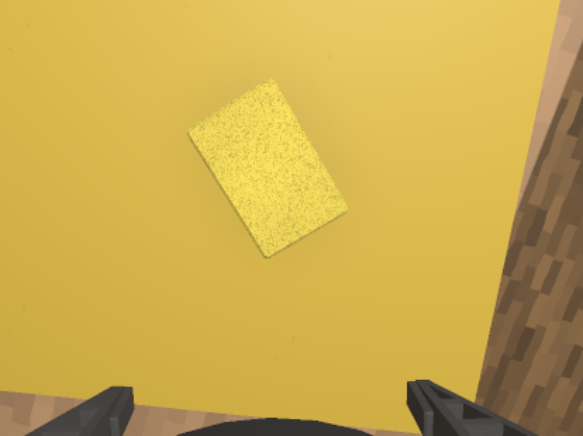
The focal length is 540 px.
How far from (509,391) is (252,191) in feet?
3.138

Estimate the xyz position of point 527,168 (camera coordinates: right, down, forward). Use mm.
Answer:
(165, -34, 396)

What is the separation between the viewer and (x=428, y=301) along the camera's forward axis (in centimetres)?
40.9

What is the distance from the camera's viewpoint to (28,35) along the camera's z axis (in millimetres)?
358

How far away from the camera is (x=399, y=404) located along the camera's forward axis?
423mm

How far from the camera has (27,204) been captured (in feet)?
1.240

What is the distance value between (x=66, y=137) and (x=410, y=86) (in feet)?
0.788

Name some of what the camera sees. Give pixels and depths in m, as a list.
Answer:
- sponge [268,169]: 0.345 m

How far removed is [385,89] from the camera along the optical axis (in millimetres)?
379

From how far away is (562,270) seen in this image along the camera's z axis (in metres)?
1.064

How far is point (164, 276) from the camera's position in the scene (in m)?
0.394

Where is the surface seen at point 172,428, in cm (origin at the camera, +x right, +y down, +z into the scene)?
(-9.4, 16.6, 41.7)

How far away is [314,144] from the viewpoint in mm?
383
